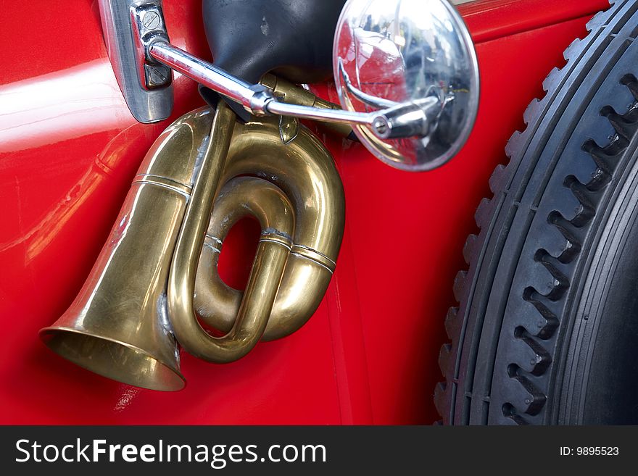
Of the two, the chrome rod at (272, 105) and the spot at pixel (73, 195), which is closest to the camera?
the chrome rod at (272, 105)

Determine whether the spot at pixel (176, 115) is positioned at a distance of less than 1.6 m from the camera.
yep

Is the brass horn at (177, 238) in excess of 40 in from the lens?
nope

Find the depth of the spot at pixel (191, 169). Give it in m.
0.841 m

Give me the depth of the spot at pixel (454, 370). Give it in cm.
93.0 cm

